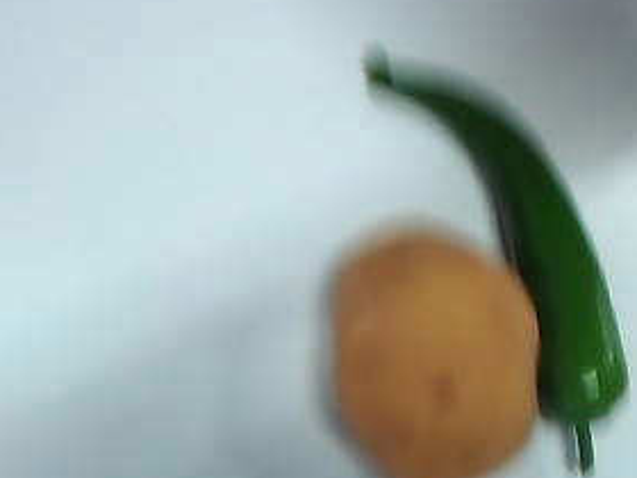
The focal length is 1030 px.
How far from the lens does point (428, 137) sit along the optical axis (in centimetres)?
38.7

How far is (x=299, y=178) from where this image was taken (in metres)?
0.388

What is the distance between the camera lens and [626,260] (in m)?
0.368

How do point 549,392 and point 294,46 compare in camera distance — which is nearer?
point 549,392

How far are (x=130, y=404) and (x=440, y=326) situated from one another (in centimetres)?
12.6

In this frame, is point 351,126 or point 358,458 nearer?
point 358,458

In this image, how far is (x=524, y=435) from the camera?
11.81 inches

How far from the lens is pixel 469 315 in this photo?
0.291m

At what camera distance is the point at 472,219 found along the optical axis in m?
0.372

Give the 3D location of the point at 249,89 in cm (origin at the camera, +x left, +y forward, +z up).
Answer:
(2.6, 40.3, 5.6)

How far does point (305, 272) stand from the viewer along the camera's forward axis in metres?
0.373

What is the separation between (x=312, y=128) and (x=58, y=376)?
13.1 centimetres

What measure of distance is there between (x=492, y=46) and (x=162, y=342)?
166 millimetres

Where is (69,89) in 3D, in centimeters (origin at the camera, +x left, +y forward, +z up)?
(9.6, 40.8, 5.7)

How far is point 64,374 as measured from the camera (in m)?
0.365

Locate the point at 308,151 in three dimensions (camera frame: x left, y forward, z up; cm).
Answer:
(0.4, 39.2, 3.2)

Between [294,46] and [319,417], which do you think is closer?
[319,417]

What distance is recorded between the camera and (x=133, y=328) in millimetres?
369

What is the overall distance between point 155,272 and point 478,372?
140mm

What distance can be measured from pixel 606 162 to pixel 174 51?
169mm

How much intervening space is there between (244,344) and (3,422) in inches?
3.48
